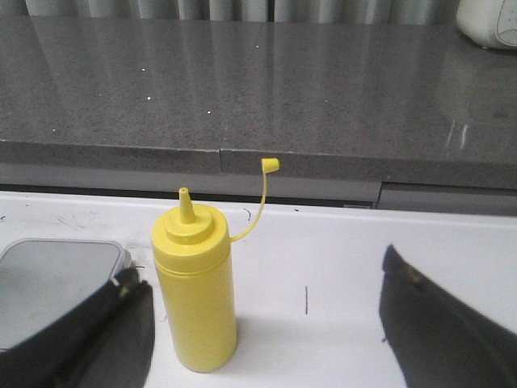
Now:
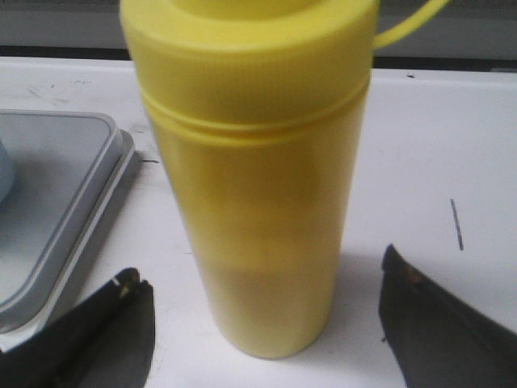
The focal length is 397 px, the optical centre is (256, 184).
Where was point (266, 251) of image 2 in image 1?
[197, 314]
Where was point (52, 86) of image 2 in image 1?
[74, 216]
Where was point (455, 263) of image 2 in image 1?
[302, 321]
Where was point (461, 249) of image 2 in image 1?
[306, 314]
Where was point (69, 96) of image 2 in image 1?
[85, 224]
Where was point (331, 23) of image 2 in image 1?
[210, 247]
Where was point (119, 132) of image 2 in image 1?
[124, 251]
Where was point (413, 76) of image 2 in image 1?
[297, 210]
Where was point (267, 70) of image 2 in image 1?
[193, 260]
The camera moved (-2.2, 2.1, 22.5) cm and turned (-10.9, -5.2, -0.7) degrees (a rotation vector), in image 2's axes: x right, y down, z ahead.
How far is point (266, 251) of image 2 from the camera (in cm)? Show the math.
Same point in image 1: (197, 314)
Lens distortion: small
Without the rotation = (197, 314) rotated by (10.9, 5.2, 0.7) degrees = (234, 233)
Parallax in x = 234 - 266 = -32 px
Pixels from centre = 234 - 256 = -22 px
Depth = (focal length · move right - pixels from centre · move ahead) / parallax = (397 · (-2.2) - (-22) · 22.5) / (-32) = (-873.4 - (-495)) / (-32) = -378.4 / (-32) = 11.8 cm
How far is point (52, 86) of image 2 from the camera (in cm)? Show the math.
Same point in image 1: (74, 216)
Lens distortion: small
Without the rotation = (74, 216) rotated by (10.9, 5.2, 0.7) degrees = (116, 138)
Parallax in x = 116 - 52 = 64 px
Pixels from centre = 116 - 256 = -140 px
Depth = (focal length · move right - pixels from centre · move ahead) / parallax = (397 · (-2.2) - (-140) · 22.5) / 64 = (-873.4 - (-3150)) / 64 = 2276.6 / 64 = 35.6 cm
